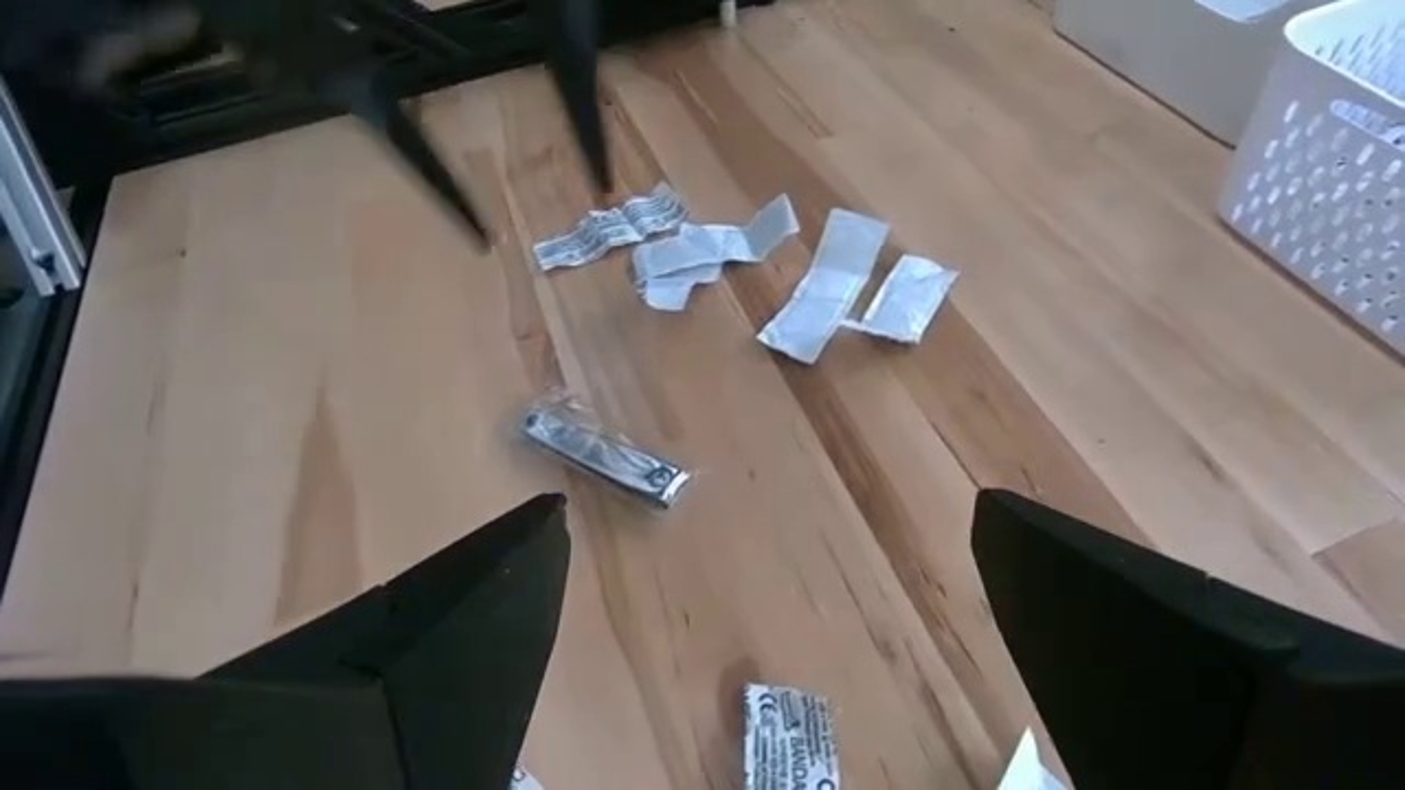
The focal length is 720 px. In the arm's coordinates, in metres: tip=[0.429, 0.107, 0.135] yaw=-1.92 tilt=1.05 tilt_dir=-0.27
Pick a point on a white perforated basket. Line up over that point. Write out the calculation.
White perforated basket: pixel (1313, 189)
Where the gripper would land: (818, 741)
Error right in the picture ≈ 0.220 m
Error up in the picture ≈ 0.195 m
Picture right, in the arm's axes = (cos(yaw), sin(yaw)) = (cos(-1.92), sin(-1.92)) = (-0.342, -0.940)
Picture up, in the arm's axes = (-sin(yaw), cos(yaw)) = (0.940, -0.342)
Move = error right · picture right + error up · picture up = 0.220 · (-0.342, -0.940) + 0.195 · (0.940, -0.342) = (0.108, -0.273) m
New position = tip + move = (0.429, 0.107) + (0.108, -0.273) = (0.537, -0.166) m
Distance to move = √(0.108² + (-0.273)²) = 0.294 m
Lined up already (within 0.02 m)? 0.294 ≥ 0.02, so no
